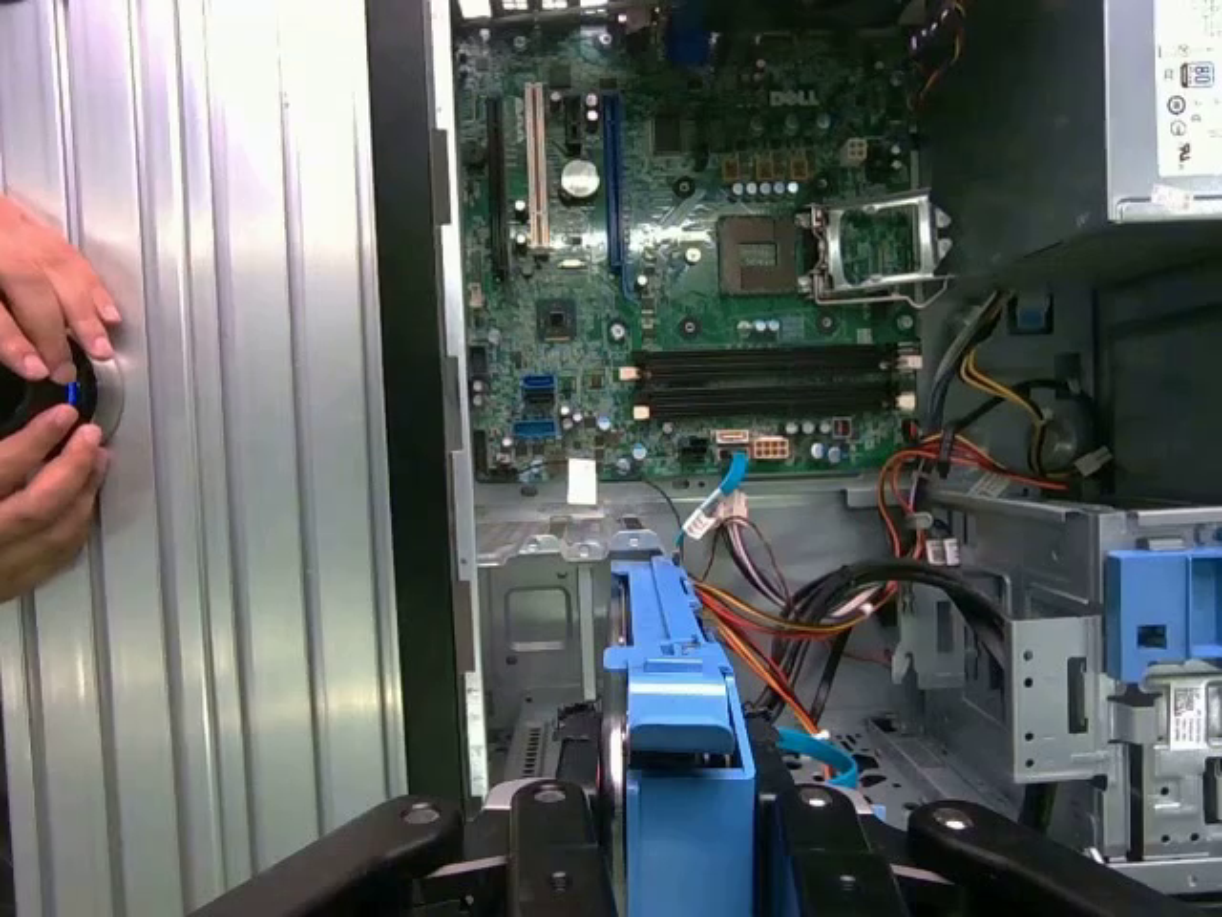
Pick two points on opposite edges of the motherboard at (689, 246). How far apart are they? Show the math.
True size ≈ 22.6 cm
Edge pixels: (684, 50), (695, 474)
Apparent size = sqrt((695 - 684)^2 + (474 - 50)^2) = 424 px
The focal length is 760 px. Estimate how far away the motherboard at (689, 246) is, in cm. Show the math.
Depth = focal length * true size / apparent size = 760 * 22.6 / 424 = 40.5 cm
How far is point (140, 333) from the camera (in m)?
0.41
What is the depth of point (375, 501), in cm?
42.1
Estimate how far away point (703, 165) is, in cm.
40.0
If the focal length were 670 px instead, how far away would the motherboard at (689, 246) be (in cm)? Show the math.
Depth = focal length * true size / apparent size = 670 * 22.6 / 424 = 35.7 cm
